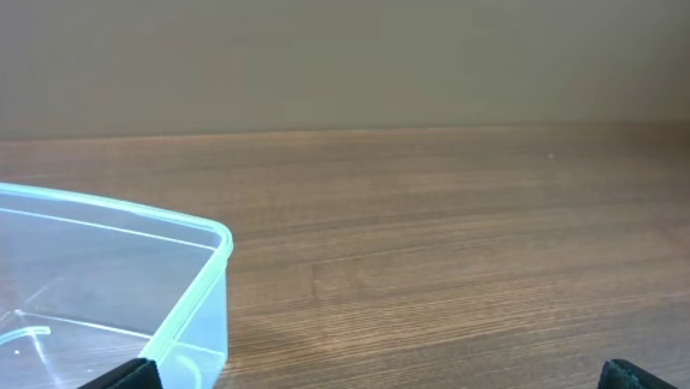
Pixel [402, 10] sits 58.4 cm from the camera.
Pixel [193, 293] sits 21.8 cm from the camera.
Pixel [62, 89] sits 55.7 cm from the camera.
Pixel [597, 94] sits 70.8 cm from the camera.
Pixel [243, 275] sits 37.4 cm from the camera.
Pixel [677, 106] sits 75.3 cm from the camera.
